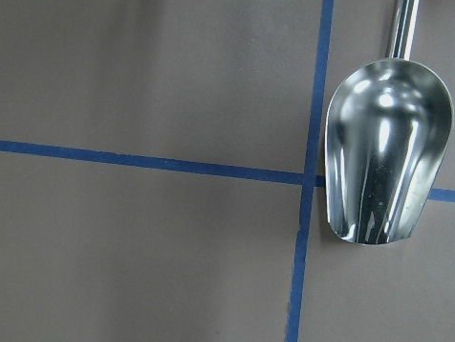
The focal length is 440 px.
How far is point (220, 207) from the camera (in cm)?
38.9
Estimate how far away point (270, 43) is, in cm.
40.1
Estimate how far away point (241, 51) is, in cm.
40.1
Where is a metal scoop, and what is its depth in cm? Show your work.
Pixel: (386, 150)
Endpoints: (328, 109), (452, 109)
Apparent size = 452 - 328 = 124 px
True size ~ 9.5 cm
Distance from the camera = focal length * true size / apparent size = 440 * 9.5 / 124 = 33.7 cm
